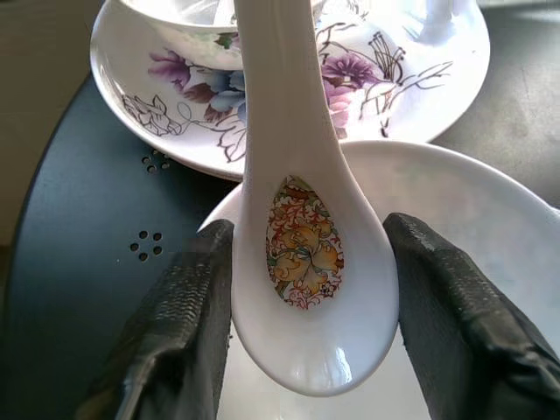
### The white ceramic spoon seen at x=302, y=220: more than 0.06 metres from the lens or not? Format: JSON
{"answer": true}

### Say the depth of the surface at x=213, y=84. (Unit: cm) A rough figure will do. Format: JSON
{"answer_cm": 20}

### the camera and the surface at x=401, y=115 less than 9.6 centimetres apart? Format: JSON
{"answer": false}

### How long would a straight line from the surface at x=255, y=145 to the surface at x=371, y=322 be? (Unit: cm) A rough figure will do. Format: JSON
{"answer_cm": 6}

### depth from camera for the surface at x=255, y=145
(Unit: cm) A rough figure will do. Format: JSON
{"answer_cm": 9}

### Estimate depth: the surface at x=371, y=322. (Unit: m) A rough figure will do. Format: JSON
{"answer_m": 0.10}

